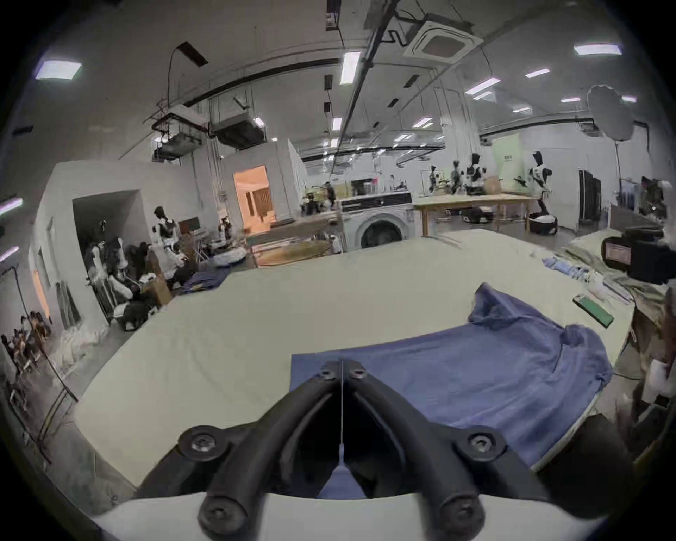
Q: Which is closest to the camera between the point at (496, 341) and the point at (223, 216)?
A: Going with the point at (496, 341).
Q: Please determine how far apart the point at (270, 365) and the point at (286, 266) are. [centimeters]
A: I'd say 72.8cm.
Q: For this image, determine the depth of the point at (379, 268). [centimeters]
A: 80.7cm from the camera.
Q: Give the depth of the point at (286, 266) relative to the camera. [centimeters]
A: Estimated at 106.1cm.
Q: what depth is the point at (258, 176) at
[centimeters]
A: The depth is 561.3cm.
